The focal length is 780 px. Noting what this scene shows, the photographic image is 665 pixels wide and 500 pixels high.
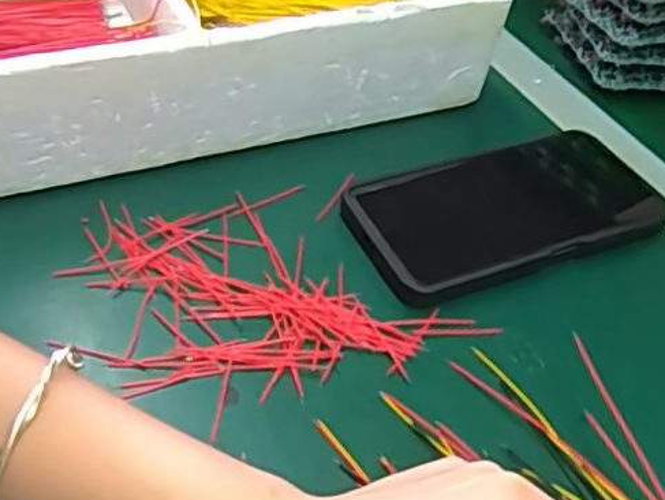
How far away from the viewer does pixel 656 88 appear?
0.550 m

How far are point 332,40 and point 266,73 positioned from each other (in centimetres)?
4.0

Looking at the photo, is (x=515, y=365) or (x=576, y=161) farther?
(x=576, y=161)

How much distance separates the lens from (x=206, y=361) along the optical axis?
34.0 cm

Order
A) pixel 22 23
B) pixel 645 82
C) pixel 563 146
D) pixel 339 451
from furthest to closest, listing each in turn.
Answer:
pixel 563 146 > pixel 645 82 > pixel 22 23 > pixel 339 451

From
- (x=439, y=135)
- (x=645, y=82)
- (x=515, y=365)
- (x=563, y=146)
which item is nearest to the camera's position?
(x=515, y=365)

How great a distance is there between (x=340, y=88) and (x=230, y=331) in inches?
6.32

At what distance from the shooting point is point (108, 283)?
0.363 m

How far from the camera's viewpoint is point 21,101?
35.4 centimetres

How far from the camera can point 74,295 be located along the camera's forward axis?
1.185 feet

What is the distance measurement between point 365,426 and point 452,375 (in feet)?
0.160

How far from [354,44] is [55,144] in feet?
0.547

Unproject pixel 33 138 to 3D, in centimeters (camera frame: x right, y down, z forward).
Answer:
(-14.7, -5.4, 37.1)

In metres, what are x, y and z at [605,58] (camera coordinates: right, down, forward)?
(0.183, -0.130, 0.534)

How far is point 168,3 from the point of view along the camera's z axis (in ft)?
1.357

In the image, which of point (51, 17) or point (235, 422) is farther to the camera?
point (51, 17)

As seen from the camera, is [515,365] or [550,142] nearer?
[515,365]

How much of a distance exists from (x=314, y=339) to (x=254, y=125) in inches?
5.43

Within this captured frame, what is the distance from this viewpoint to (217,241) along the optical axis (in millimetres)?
391

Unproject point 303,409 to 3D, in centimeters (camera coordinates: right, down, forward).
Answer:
(-1.3, 6.6, 33.2)

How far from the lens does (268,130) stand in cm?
43.8

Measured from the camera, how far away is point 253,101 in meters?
0.417

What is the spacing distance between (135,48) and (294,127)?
0.370ft
